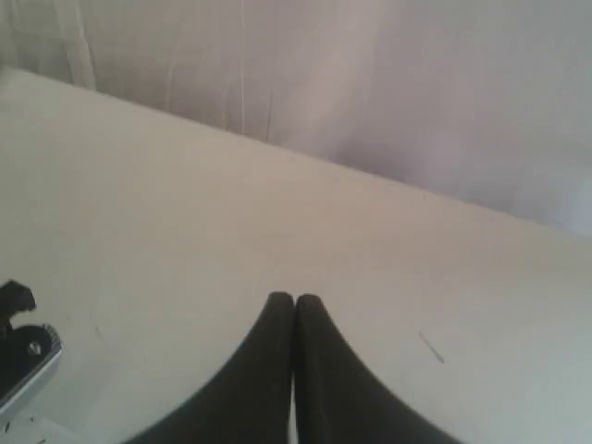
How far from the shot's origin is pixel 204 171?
631 mm

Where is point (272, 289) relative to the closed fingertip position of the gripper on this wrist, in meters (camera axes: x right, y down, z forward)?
(-0.022, 0.061, 0.346)

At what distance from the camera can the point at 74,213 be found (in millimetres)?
541

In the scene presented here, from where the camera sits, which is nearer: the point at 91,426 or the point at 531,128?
the point at 91,426

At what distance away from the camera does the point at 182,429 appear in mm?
60

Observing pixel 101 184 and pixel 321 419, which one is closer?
pixel 321 419

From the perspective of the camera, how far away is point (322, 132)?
65.8cm

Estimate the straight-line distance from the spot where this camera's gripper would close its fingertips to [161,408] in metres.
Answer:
0.296

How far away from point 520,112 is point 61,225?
1.809 feet

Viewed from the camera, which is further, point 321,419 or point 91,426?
point 91,426

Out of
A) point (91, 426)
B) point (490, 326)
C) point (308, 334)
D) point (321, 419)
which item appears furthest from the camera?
point (490, 326)

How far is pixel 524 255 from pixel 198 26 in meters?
0.507

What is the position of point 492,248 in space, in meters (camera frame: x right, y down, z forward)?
(0.233, 0.058, 0.540)

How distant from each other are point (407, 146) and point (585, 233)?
0.257m

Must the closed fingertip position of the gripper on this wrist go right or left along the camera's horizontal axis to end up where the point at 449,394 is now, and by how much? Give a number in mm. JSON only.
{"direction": "right", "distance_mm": 131}

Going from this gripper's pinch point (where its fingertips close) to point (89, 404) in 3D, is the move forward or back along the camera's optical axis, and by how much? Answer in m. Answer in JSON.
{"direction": "forward", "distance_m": 0.242}

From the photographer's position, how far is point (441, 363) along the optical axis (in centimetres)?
41.2

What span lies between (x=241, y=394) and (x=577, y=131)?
1.929 ft

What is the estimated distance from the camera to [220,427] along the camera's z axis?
61 mm

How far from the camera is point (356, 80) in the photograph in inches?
23.40

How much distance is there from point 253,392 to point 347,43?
55.2cm

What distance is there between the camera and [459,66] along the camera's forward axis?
54.1cm

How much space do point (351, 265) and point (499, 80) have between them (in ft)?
0.908

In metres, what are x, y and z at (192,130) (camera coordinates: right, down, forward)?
(-0.160, -0.108, 0.720)

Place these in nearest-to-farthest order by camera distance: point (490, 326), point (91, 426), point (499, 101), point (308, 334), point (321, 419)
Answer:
point (321, 419)
point (308, 334)
point (91, 426)
point (490, 326)
point (499, 101)

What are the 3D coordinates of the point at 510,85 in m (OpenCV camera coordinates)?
(0.251, -0.132, 0.535)

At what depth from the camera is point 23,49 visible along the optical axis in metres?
0.757
